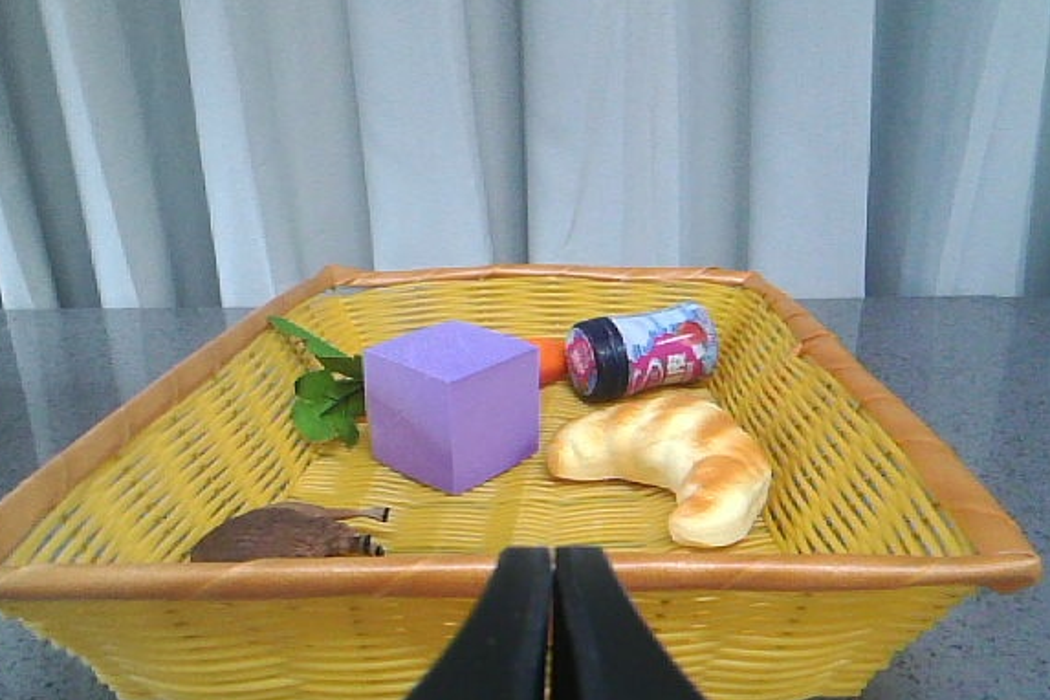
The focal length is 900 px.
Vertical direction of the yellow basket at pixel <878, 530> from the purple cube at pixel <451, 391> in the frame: down
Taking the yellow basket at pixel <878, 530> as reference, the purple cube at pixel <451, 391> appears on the left side in the photo.
